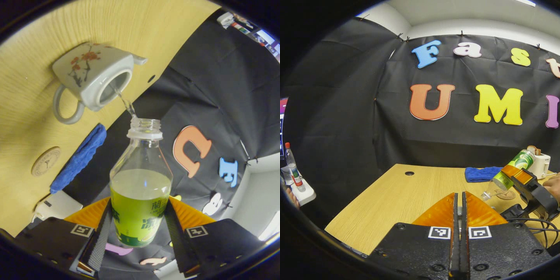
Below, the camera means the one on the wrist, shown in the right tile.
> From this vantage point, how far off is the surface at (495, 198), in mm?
about 364 millimeters
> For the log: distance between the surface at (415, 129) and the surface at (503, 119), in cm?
about 57 centimeters
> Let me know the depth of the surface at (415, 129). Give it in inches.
about 32 inches
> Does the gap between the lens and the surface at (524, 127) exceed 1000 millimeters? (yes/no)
no
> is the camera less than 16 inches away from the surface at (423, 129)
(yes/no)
no
